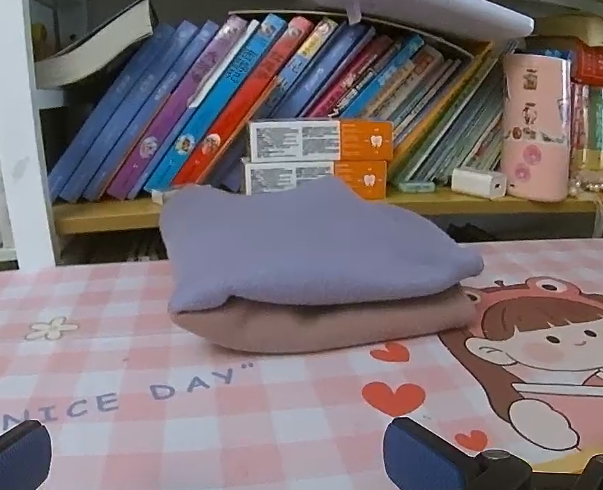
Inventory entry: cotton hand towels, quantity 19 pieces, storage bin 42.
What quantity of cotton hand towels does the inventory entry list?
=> The entry lists 19 pieces.
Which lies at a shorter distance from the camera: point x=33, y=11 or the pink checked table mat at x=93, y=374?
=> pink checked table mat at x=93, y=374
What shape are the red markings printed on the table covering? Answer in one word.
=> Hearts
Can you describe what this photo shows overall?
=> Two folded pieces of cloth, one lying on the other, sit on a table covered with a decorated mat. Behind them is a shelf with a row of leaning books, two stacked boxes and a pink cylindrical container. Dark parts of what looks like a gripper show at the bottom edge.
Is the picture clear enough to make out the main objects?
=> Yes, the main objects are easy to make out, though the image is a little soft and grainy.
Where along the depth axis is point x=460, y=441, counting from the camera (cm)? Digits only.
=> 22.7
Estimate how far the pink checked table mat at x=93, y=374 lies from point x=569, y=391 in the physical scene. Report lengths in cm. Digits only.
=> 27.7
